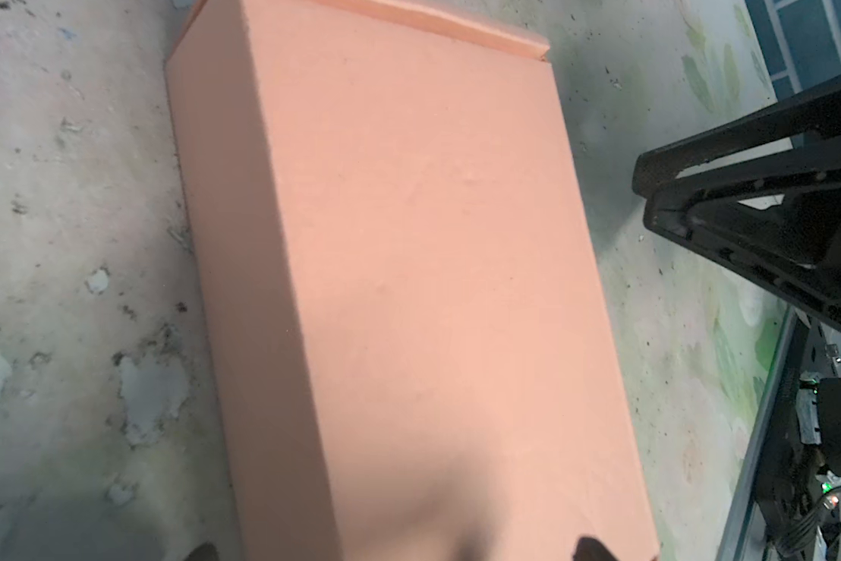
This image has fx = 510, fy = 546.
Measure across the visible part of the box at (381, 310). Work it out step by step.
Actual size ≈ 10.8 cm
Opposite edges: (210, 339), (597, 274)
Apparent size = √((597 - 210)² + (339 - 274)²) = 392 px
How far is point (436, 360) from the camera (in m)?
0.11
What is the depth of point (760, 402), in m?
0.34
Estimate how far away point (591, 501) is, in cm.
13.1
